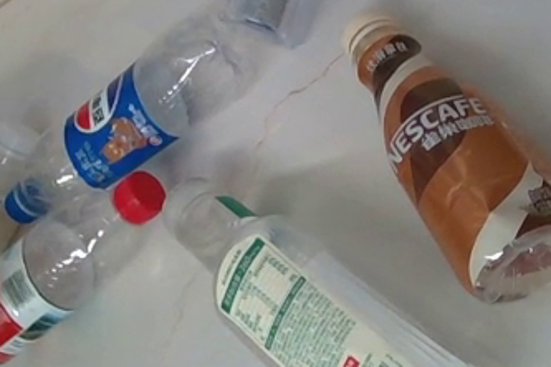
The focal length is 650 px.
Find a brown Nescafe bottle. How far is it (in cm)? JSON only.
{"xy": [505, 220], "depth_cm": 24.5}
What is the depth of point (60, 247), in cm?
44.0
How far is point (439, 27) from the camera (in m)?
0.360
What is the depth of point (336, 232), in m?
0.361
